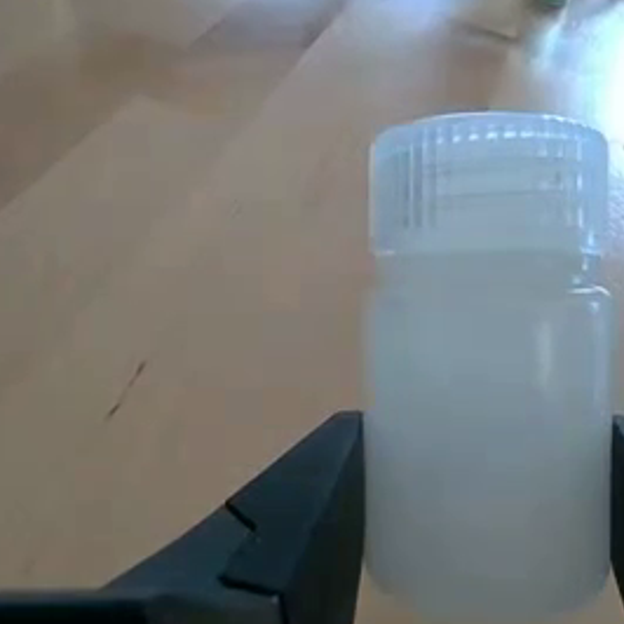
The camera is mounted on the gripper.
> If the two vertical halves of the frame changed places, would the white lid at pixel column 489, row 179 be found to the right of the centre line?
No.
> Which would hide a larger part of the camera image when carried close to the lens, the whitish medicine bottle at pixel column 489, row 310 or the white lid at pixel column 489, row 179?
The whitish medicine bottle.
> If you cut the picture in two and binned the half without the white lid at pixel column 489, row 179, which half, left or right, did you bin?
Left.
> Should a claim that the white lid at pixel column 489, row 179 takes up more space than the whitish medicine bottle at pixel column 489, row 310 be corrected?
Yes.
